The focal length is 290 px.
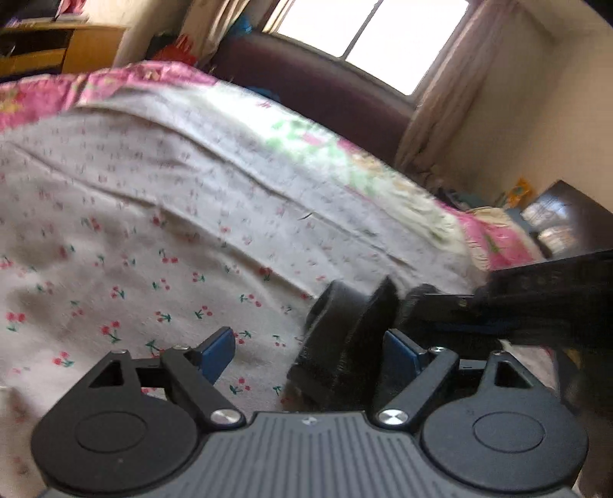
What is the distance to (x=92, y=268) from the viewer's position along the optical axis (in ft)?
0.553

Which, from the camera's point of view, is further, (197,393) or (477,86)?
(477,86)

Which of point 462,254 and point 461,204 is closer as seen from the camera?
point 462,254

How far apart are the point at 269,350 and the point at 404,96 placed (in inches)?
91.93

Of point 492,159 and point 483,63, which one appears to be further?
point 492,159

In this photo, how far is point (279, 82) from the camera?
5.835 feet

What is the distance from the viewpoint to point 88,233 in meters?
0.182

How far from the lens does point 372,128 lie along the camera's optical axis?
6.275ft

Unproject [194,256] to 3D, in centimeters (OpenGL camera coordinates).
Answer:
(-9.6, 0.7, -22.9)

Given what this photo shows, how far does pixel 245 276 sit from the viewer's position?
0.797 ft

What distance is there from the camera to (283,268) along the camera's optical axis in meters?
0.288

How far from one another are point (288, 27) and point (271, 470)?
103.73 inches

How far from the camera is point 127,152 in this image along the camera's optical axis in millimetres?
292

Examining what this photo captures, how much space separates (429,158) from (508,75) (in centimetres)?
111.6

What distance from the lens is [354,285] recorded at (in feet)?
1.139

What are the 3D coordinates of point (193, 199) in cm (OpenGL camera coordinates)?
(-12.1, 6.9, -28.0)

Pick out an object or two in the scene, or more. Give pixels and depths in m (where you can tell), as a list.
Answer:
- pants (345, 344): 0.190 m
- dark maroon headboard (325, 89): 1.802 m
- sheet (152, 230): 0.221 m
- dark cabinet (567, 214)

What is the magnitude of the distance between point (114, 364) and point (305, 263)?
259 millimetres
